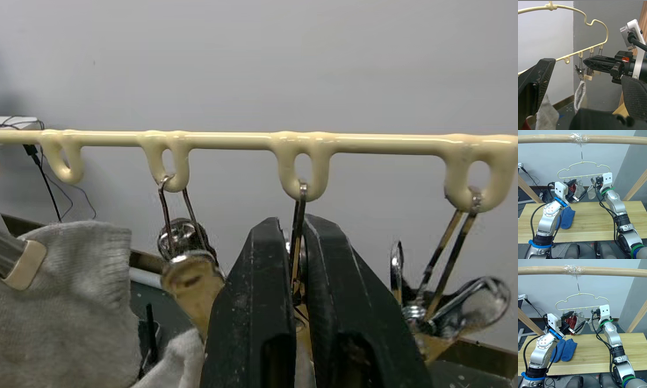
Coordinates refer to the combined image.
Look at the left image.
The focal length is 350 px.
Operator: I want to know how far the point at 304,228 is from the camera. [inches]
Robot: approximately 3.6 inches
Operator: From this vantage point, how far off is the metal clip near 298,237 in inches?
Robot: approximately 3.7 inches
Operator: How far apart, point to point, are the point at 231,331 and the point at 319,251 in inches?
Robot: approximately 1.0 inches
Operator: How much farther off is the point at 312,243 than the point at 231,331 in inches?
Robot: approximately 0.8 inches
